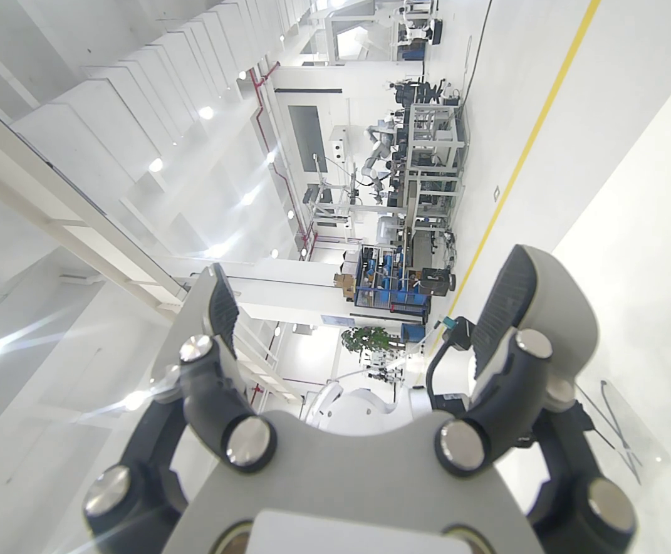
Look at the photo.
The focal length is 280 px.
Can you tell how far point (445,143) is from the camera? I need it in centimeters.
Depth: 348.4 cm.
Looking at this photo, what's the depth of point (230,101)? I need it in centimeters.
Estimated at 615.1 cm.
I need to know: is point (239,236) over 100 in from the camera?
yes
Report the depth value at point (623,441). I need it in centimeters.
Its depth is about 29.8 cm.
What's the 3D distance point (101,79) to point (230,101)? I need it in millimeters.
Roughly 2949 mm.
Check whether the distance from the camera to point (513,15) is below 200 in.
yes
